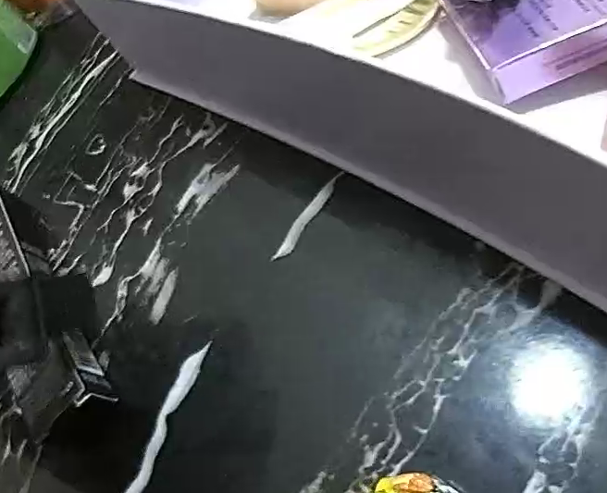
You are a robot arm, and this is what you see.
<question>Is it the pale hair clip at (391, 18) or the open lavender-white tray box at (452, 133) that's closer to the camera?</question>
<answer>The nearer one is the open lavender-white tray box.</answer>
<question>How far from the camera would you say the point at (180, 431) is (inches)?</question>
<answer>About 6.2in from the camera.</answer>
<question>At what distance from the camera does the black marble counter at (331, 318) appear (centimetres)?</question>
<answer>I'd say 15.5cm.</answer>
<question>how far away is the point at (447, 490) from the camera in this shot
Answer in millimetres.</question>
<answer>Estimated at 106mm.</answer>
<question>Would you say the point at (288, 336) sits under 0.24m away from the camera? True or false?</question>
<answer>True</answer>
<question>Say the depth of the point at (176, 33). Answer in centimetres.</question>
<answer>Depth: 16.2cm.</answer>
